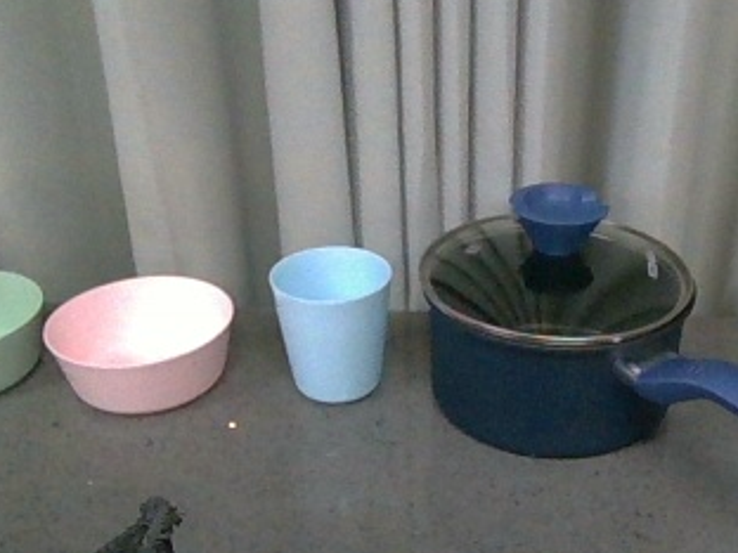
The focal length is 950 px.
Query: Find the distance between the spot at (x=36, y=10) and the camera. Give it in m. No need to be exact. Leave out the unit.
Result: 0.68
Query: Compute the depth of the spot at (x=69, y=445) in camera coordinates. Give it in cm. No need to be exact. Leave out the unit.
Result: 60
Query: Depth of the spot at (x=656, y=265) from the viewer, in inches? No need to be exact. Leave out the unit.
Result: 23
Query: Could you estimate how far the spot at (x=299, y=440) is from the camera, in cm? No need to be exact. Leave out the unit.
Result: 59
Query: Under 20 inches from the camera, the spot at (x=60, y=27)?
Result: No.
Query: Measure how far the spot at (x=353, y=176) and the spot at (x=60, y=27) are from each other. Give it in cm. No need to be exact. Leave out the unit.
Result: 22
